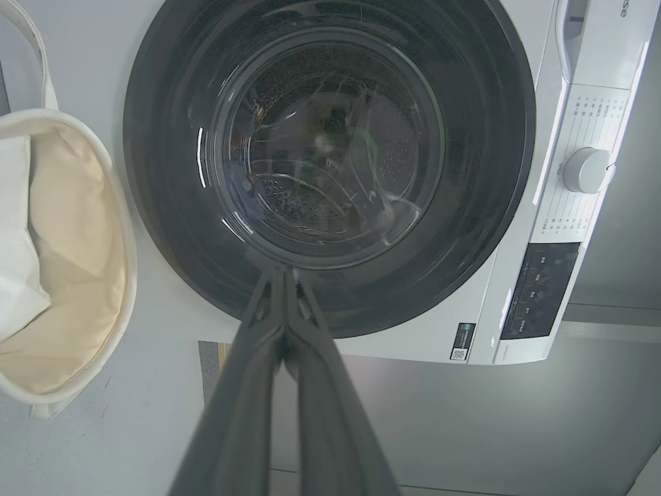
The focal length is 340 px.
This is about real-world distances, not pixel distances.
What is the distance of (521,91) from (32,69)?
0.593m

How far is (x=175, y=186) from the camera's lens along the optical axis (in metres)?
0.421

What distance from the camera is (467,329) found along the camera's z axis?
1.746 feet

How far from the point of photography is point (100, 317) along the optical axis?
427 mm

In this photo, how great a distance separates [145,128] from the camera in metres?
0.378

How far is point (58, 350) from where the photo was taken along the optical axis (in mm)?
371

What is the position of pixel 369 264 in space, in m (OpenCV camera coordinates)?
(0.052, 0.022, 0.468)

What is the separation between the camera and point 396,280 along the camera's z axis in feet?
1.513

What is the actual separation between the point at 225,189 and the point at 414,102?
27.0 cm

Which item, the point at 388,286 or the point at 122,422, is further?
the point at 122,422

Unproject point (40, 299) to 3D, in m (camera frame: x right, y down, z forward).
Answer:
(-0.399, 0.072, 0.423)

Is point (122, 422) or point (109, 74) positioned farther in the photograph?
point (122, 422)

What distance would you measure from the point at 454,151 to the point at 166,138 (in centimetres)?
35.4

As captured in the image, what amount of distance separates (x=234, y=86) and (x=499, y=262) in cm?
42.5

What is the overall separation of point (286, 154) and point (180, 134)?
14.1 cm

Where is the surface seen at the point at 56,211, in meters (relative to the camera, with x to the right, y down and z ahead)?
(-0.382, -0.050, 0.429)

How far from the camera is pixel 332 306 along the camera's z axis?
1.554 feet

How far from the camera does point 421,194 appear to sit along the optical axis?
0.461 metres

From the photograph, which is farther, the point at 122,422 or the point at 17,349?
the point at 122,422

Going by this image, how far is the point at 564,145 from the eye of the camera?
0.433 meters

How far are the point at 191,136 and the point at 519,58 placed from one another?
37.8 centimetres
